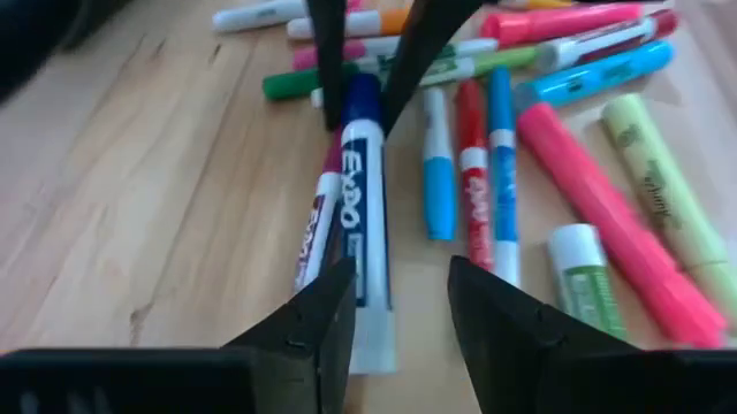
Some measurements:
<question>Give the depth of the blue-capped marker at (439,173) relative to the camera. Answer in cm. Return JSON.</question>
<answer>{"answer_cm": 15.5}</answer>
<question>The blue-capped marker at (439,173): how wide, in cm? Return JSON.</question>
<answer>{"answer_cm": 1.2}</answer>
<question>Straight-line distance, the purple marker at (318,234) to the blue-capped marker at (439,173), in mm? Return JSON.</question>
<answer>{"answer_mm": 56}</answer>
